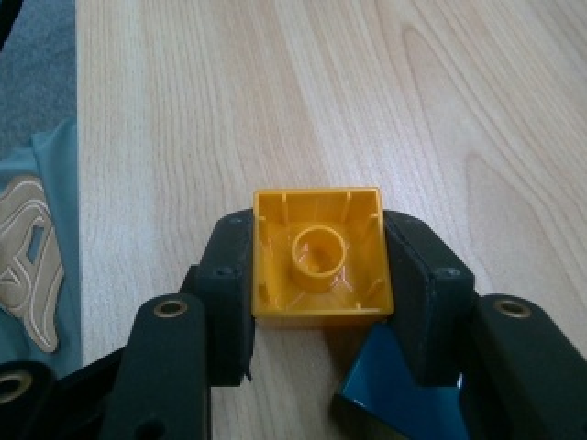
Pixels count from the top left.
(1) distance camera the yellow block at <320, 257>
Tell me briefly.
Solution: Along the camera's viewing axis, the yellow block at <320, 257> is 9.0 cm out.
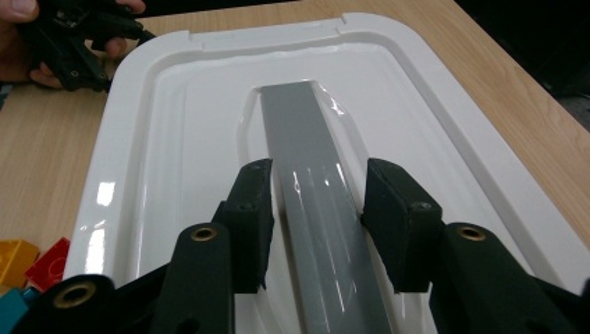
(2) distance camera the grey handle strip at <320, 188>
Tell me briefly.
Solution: Along the camera's viewing axis, the grey handle strip at <320, 188> is 12.4 cm out.
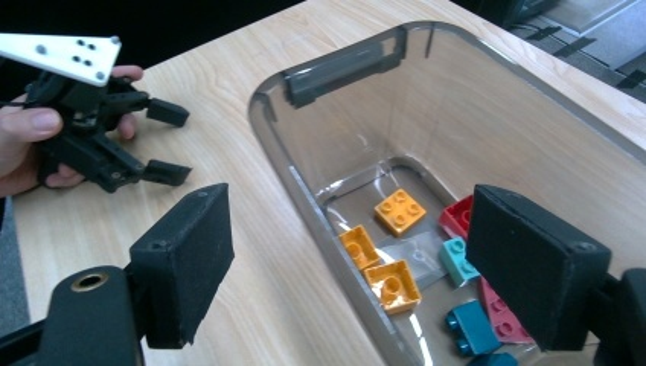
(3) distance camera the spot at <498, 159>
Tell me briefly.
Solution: Along the camera's viewing axis, the spot at <498, 159> is 24.7 cm out.
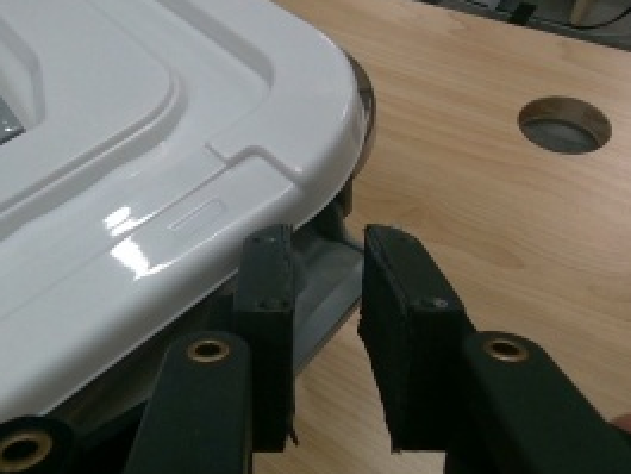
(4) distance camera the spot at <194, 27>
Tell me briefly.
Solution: Along the camera's viewing axis, the spot at <194, 27> is 17.2 cm out.
